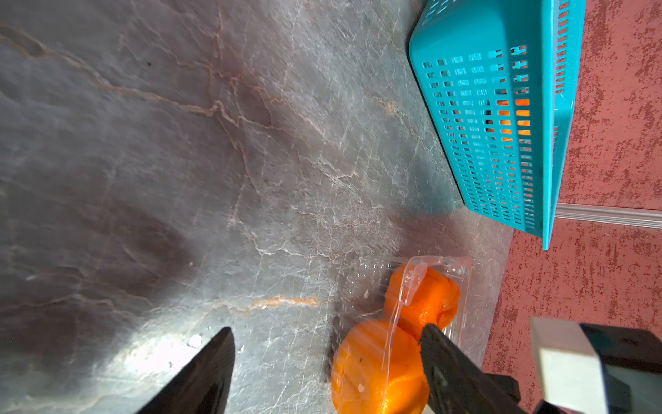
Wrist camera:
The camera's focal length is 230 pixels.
Query: If the end effector travels 50 millimetres straight along where it's pointed, does it stop short of the frontmost orange at pixel (433, 306)? Yes or no?
Result: Yes
Query: Sideways adjustment for the frontmost orange at pixel (433, 306), in millimeters?
Result: right 95
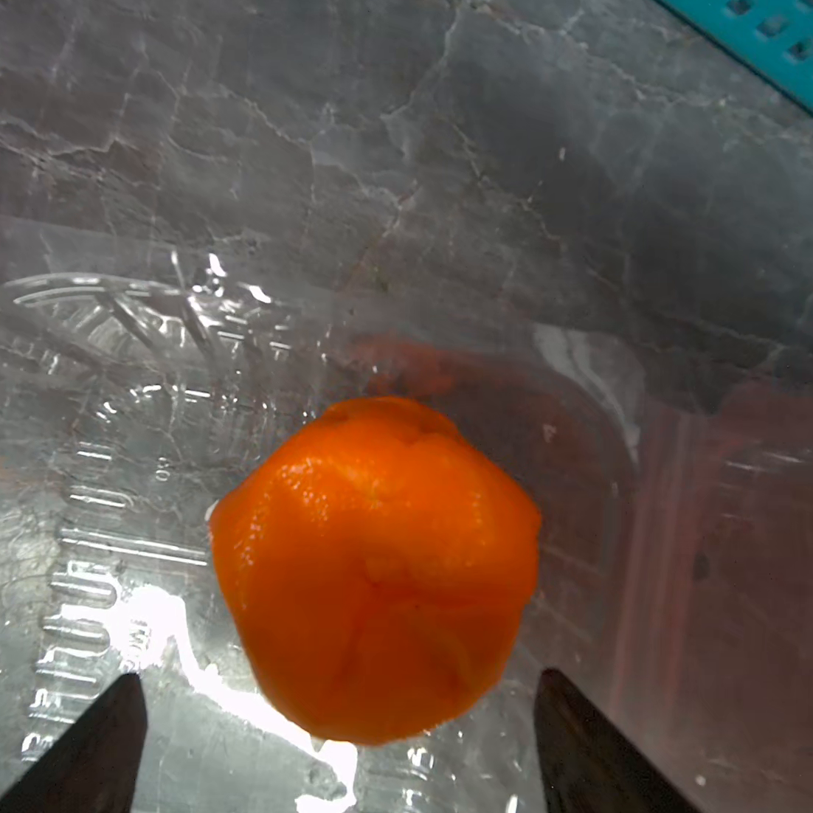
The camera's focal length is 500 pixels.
Query: If the end effector travels 40 millimetres straight along where it's pointed, does it stop short of the frontmost orange? Yes or no?
Result: No
Query: Sideways adjustment for the frontmost orange, in millimeters?
Result: right 8
